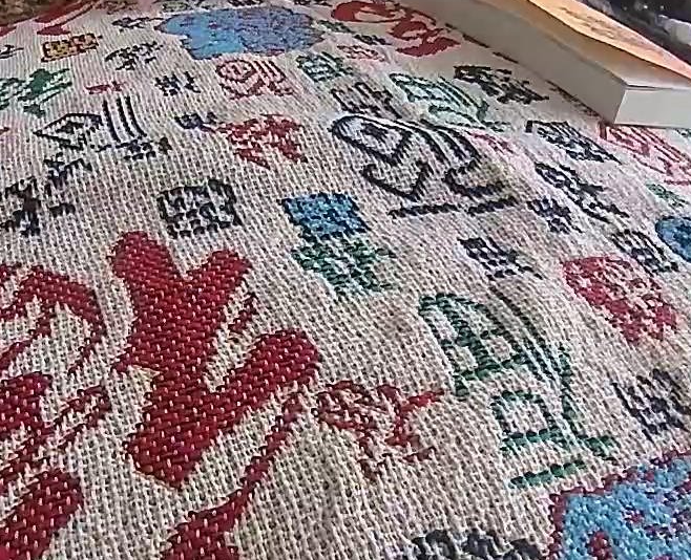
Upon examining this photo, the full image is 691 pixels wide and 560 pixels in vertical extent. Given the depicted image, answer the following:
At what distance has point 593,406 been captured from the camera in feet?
0.507

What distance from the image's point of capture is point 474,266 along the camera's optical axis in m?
0.191

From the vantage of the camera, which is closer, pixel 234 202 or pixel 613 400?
pixel 613 400

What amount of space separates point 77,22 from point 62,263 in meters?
0.258

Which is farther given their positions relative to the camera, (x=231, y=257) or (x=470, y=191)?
(x=470, y=191)

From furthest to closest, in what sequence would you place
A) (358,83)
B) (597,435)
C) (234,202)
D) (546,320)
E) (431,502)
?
(358,83) → (234,202) → (546,320) → (597,435) → (431,502)

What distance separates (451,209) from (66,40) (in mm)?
250

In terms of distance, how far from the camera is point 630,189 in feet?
0.820

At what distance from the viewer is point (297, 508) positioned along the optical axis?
120mm

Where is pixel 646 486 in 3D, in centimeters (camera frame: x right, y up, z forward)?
(7.4, -4.4, 13.8)

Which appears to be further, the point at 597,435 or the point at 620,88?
the point at 620,88

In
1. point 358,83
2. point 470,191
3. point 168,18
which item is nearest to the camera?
point 470,191

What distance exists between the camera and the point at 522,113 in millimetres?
294

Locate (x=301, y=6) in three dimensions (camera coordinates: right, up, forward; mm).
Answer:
(-21, 179, 394)

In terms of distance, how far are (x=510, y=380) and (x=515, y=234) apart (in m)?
0.068

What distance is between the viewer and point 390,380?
5.98 inches

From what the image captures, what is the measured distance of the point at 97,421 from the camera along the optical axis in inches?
5.19

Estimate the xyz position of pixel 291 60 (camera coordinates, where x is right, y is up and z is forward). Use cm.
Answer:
(-2.2, 11.0, 30.9)

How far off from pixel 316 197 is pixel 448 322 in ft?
0.207

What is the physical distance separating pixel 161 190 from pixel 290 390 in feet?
0.280

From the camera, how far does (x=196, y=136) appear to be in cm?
20.8

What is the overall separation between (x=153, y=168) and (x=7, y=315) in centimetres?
6.7

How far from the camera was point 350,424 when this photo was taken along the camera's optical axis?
0.140 meters
